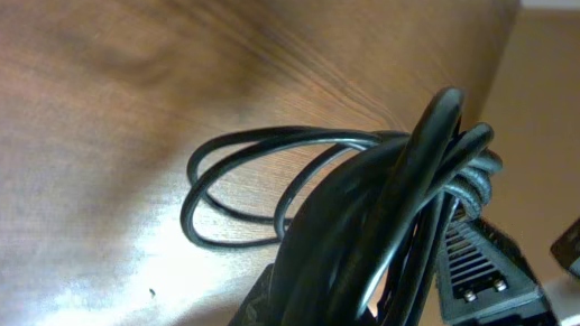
Query: What is the Euclidean distance between pixel 240,98 and pixel 436,126?
A) 5.3 centimetres
B) 24.7 centimetres
C) 2.4 centimetres
D) 11.4 centimetres
Result: B)
Query: What is the Euclidean distance between pixel 500,53 and pixel 184,87?
A) 81.6 centimetres
B) 48.9 centimetres
C) 136.4 centimetres
Result: A)
Query: What is the Euclidean distance between pixel 263,208 and pixel 194,82?
A) 7.8 centimetres
B) 2.0 centimetres
C) 4.0 centimetres
D) 15.5 centimetres
Result: D)
Query: From the camera, how far is pixel 500,53?
A) 81.7 centimetres
B) 44.6 centimetres
C) 24.4 centimetres
Result: A)
Query: please estimate depth for pixel 240,98
A) 11.4 centimetres
B) 51.4 centimetres
C) 31.1 centimetres
D) 18.9 centimetres
Result: C)
Query: Check which of pixel 184,87 and pixel 263,208 is farther from the camera.
A) pixel 184,87
B) pixel 263,208
Result: B)
Query: How much distance separates the camera from pixel 194,82?
A) 27.6 centimetres
B) 108.4 centimetres
C) 54.7 centimetres
D) 13.9 centimetres
Result: A)
